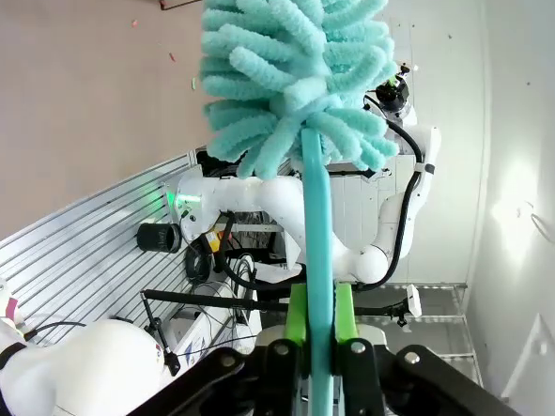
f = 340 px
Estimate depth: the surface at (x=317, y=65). roughly 11.7 cm
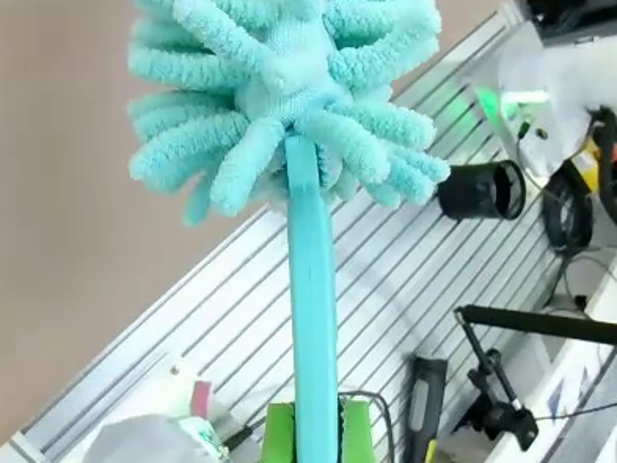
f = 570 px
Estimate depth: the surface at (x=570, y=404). roughly 84.6 cm
